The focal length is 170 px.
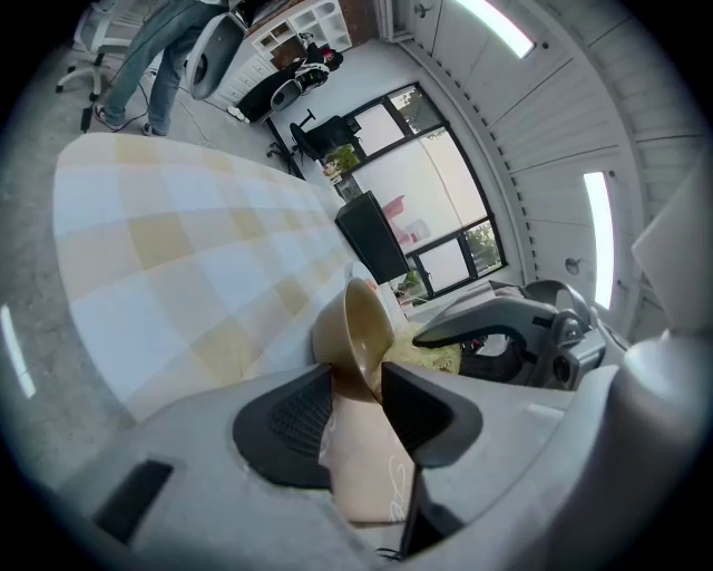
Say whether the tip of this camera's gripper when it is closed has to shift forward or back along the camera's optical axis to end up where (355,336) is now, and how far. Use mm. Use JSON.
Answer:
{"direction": "forward", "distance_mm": 71}

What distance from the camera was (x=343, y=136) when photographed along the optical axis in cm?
201.0

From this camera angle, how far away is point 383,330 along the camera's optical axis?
184 millimetres

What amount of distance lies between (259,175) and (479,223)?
3.246 meters

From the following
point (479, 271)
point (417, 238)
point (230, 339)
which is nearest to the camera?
point (230, 339)

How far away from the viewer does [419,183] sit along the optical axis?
2407 mm

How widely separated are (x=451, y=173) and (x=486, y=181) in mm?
579

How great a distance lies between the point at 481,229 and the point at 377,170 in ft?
6.653

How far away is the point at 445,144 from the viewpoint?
6.918 ft

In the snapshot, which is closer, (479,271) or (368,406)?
(368,406)

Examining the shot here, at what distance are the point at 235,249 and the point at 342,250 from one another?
223 mm

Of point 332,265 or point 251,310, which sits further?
point 332,265

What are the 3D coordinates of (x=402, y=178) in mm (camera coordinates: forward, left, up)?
(2428, -741, 1649)

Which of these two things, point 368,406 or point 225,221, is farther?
point 368,406

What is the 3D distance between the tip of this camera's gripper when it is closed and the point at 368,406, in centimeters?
10.0

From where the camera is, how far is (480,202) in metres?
2.310

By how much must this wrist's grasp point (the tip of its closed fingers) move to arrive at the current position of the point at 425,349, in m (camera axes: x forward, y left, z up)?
(0.020, -0.049, -0.004)

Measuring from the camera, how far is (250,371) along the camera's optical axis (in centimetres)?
8.0

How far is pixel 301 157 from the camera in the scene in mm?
2114

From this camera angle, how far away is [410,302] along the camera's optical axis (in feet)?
9.391

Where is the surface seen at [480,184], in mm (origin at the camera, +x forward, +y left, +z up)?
(2195, -2054, 1602)

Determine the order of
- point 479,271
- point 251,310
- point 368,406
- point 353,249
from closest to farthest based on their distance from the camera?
1. point 251,310
2. point 368,406
3. point 353,249
4. point 479,271

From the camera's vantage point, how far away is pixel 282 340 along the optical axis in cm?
11.2

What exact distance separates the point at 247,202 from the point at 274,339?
0.125m

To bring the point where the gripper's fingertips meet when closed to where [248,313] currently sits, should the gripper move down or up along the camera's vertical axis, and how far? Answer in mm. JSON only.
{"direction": "up", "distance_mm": 32}

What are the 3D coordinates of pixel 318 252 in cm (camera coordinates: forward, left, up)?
(22.2, 5.2, 3.8)

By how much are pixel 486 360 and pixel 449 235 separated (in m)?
2.953
